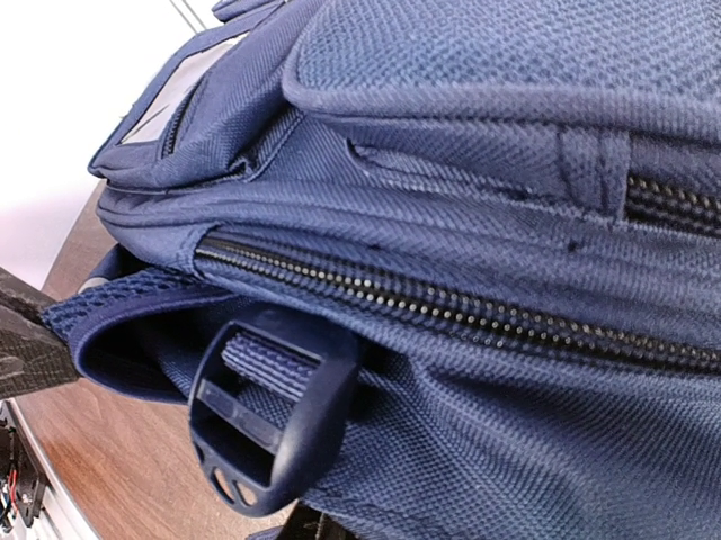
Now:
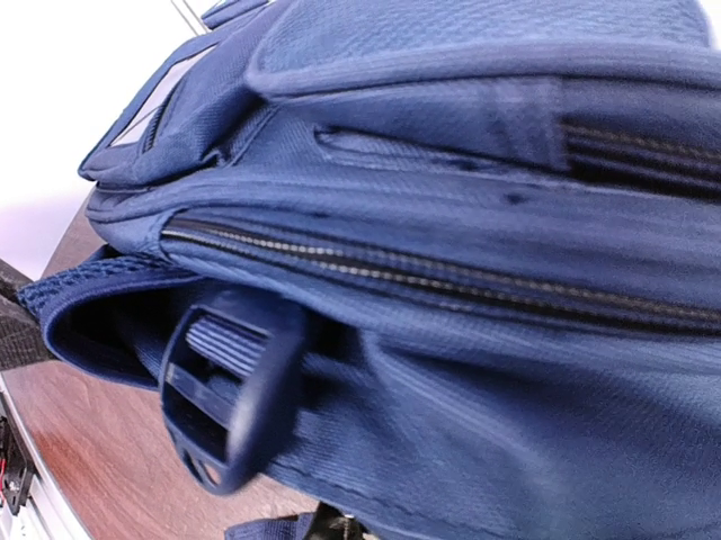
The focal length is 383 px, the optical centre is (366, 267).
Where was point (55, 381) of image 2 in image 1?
[64, 392]
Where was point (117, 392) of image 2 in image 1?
[130, 404]
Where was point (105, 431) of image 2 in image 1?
[118, 444]
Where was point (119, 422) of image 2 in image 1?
[133, 435]
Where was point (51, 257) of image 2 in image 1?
[53, 263]
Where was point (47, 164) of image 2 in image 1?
[47, 168]
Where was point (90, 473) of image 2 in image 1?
[105, 485]
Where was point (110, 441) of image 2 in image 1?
[125, 454]
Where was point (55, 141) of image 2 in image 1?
[55, 144]
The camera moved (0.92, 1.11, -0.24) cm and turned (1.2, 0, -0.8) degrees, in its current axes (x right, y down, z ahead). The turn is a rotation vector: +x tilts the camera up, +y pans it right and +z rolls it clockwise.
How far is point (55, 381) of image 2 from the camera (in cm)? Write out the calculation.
In image 1: (64, 392)
Lens distortion: too large to triangulate
Depth ≈ 28.3 cm
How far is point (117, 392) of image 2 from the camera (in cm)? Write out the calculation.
In image 1: (130, 404)
Lens distortion: too large to triangulate
Depth ≈ 23.8 cm
